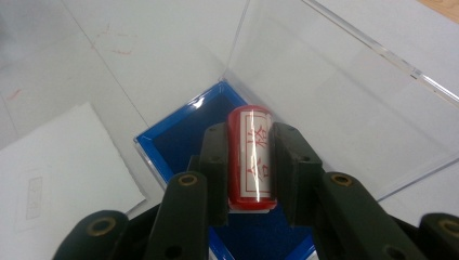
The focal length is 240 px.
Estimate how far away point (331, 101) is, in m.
0.198
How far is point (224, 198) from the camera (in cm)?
7.8
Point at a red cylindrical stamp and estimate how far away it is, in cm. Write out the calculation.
Pixel: (250, 178)
Opposite edges: (250, 105), (252, 209)
Apparent size = sqrt((252 - 250)^2 + (209 - 105)^2) = 104 px
Physical size: about 4.3 cm
Distance = focal length * physical size / apparent size = 240 * 4.3 / 104 = 9.9 cm
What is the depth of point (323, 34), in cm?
23.1
